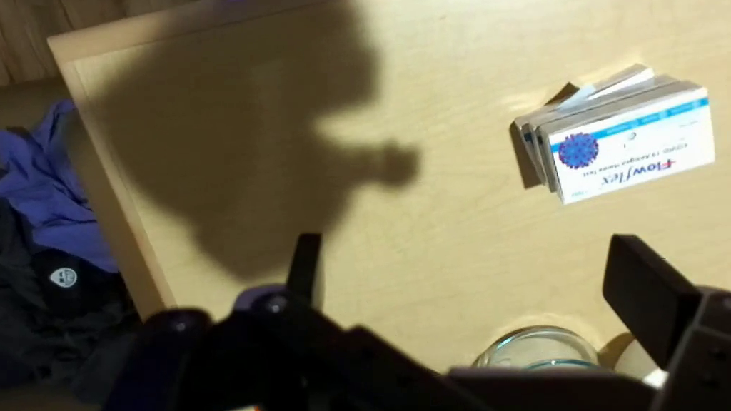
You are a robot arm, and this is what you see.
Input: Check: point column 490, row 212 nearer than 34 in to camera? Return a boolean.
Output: True
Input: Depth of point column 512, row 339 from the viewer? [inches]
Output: Roughly 23.3 in.
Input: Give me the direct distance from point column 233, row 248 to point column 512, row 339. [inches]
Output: Close to 12.9 in.
